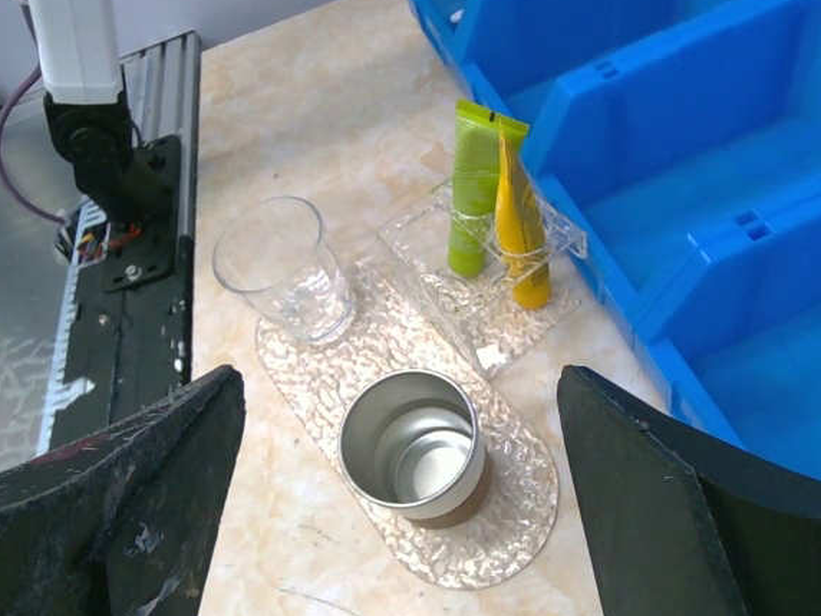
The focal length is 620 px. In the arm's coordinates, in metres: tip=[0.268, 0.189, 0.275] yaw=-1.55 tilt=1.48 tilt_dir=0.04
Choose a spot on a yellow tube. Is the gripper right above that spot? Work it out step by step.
Yellow tube: pixel (520, 217)
Where the gripper would land: (514, 579)
Gap right in the image ≈ 0.030 m
Gap up in the image ≈ 0.177 m
Image right, in the arm's axes = (cos(yaw), sin(yaw)) = (cos(-1.55), sin(-1.55)) = (0.021, -1.000)
Image up, in the arm's axes = (-sin(yaw), cos(yaw)) = (1.000, 0.021)
Move = gap right × image right + gap up × image up = 0.030 × (0.021, -1.000) + 0.177 × (1.000, 0.021) = (0.178, -0.026) m
Goal = tip + move = (0.268, 0.189) + (0.178, -0.026) = (0.446, 0.163) m
Distance to move = √(0.178² + (-0.026)²) = 0.180 m
Lined up (within 0.02 m)? 0.180 ≥ 0.02, so no
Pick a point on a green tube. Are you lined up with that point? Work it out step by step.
Green tube: pixel (481, 124)
Where the gripper would land: (514, 579)
Gap right in the image ≈ 0.016 m, ignoring height (the point only appears left of the landing spot because of the viewpoint)
Gap up in the image ≈ 0.221 m
Image right, in the arm's axes = (cos(yaw), sin(yaw)) = (cos(-1.55), sin(-1.55)) = (0.021, -1.000)
Image up, in the arm's axes = (-sin(yaw), cos(yaw)) = (1.000, 0.021)
Move = gap right × image right + gap up × image up = 0.016 × (0.021, -1.000) + 0.221 × (1.000, 0.021) = (0.221, -0.011) m
Goal = tip + move = (0.268, 0.189) + (0.221, -0.011) = (0.489, 0.178) m
Distance to move = √(0.221² + (-0.011)²) = 0.221 m
Lined up (within 0.02 m)? 0.221 ≥ 0.02, so no
